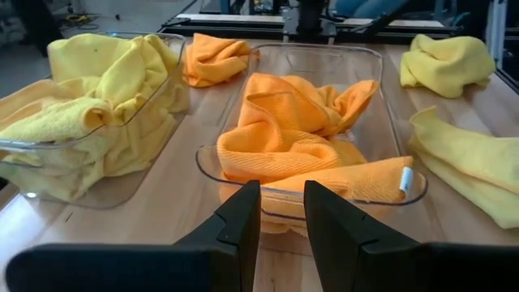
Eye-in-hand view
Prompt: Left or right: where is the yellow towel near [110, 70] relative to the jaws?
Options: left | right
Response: left

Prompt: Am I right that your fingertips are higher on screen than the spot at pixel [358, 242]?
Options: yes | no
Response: yes

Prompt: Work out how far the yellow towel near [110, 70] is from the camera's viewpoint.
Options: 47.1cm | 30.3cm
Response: 30.3cm

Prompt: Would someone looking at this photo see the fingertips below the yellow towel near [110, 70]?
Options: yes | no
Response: yes

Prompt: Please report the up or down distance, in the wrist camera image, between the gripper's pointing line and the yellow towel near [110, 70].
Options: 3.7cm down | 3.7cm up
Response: 3.7cm up

